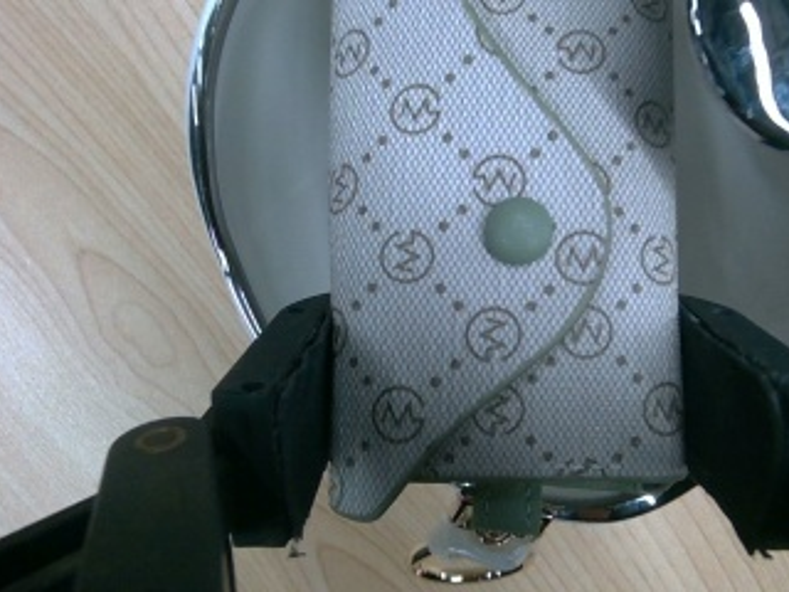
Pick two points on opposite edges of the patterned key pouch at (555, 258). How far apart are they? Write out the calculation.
Physical size ~ 5.4 cm
Opposite edges: (332, 260), (677, 257)
Apparent size = sqrt((677 - 332)**2 + (260 - 257)**2) = 345 px
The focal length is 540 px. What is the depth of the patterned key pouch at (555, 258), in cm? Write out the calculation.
Distance from the camera = focal length * physical size / apparent size = 540 * 5.4 / 345 = 8.5 cm
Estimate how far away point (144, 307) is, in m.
0.17
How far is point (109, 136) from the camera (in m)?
0.17
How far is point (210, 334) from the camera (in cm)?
17.5
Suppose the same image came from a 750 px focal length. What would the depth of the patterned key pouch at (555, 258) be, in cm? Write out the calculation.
Distance from the camera = focal length * physical size / apparent size = 750 * 5.4 / 345 = 11.7 cm
